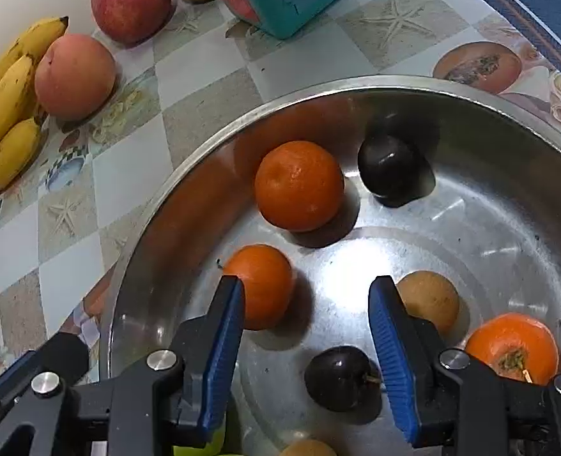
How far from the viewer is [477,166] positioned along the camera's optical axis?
0.154 meters

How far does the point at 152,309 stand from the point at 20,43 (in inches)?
11.31

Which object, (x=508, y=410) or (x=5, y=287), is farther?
(x=5, y=287)

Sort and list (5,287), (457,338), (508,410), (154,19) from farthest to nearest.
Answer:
(154,19) > (5,287) > (457,338) > (508,410)

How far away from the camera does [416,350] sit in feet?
0.279

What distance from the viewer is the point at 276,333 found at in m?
0.176

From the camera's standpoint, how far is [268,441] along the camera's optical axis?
0.523 ft

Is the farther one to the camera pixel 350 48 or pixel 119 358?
pixel 350 48

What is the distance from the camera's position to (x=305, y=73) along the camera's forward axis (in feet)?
0.726

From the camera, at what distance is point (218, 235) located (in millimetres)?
196

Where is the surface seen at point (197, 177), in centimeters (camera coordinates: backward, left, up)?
(-18.5, 4.0, 2.4)

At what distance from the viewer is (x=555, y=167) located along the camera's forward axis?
0.124 m

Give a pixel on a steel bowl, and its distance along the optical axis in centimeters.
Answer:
(433, 86), 14.9 centimeters

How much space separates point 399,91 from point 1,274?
1.064ft

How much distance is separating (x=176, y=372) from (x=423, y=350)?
56 mm

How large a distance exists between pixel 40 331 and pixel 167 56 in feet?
0.748

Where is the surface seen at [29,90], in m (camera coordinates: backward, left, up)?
(-0.280, 0.226, 0.114)

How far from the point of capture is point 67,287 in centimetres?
23.3
